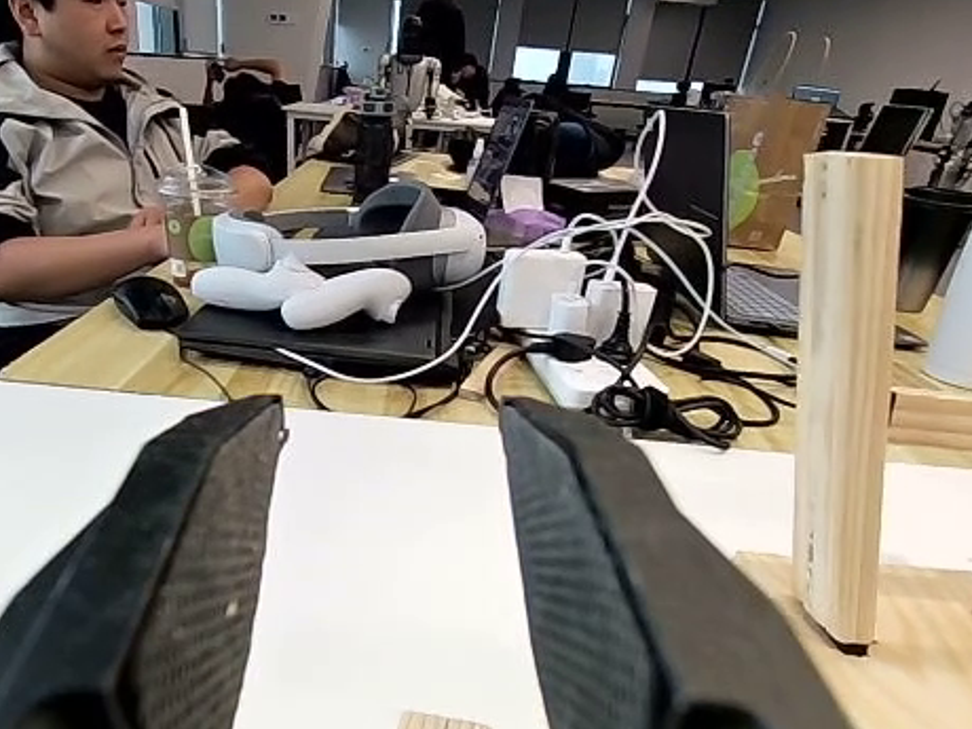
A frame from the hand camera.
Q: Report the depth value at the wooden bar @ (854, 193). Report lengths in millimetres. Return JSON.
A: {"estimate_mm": 229}
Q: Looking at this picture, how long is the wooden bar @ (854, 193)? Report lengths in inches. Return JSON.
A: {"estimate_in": 7.8}
